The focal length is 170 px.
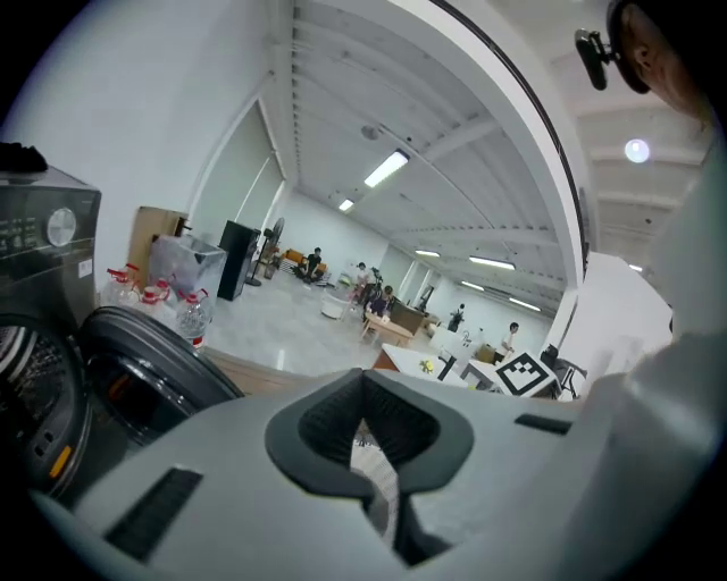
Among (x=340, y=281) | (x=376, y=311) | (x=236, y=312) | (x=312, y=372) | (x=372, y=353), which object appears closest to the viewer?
(x=312, y=372)

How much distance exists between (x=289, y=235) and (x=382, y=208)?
2.789 metres

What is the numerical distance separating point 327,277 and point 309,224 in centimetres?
168.8

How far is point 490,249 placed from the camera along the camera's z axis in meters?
3.436

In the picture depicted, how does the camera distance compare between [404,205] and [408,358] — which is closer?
[408,358]

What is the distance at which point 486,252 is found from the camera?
12.152ft

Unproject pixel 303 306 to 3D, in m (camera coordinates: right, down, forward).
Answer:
(-1.111, 0.403, 3.230)

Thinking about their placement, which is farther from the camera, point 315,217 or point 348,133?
point 315,217

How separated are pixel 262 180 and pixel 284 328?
2.947m

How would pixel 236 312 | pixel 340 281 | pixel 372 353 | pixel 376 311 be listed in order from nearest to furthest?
pixel 236 312, pixel 372 353, pixel 376 311, pixel 340 281

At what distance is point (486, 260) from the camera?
11.311 ft

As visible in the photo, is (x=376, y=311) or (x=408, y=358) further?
(x=376, y=311)

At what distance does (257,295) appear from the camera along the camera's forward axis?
104.91 inches

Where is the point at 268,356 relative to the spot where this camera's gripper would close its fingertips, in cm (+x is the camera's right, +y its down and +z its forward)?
(-92.5, 65.1, 140.8)

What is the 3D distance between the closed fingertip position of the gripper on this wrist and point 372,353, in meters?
2.714

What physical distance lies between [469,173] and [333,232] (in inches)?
153.49

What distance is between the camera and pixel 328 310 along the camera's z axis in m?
3.319

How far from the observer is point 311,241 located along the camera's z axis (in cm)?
488.9

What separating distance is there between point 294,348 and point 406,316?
3150 mm

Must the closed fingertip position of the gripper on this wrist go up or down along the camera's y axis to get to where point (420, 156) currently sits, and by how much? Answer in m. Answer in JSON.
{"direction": "up", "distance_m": 1.559}

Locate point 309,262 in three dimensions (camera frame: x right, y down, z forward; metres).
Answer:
(-1.532, -0.706, 4.969)

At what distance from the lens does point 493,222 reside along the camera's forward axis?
2.504 metres

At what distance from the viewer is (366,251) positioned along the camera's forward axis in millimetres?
5202

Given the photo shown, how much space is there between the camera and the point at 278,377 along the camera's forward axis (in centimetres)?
121.5

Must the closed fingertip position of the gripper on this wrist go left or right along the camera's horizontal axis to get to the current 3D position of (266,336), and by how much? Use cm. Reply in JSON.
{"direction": "left", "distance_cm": 110.3}

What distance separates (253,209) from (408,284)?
15.228ft

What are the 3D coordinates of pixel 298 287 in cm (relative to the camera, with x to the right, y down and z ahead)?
(-161.4, 3.5, 426.2)
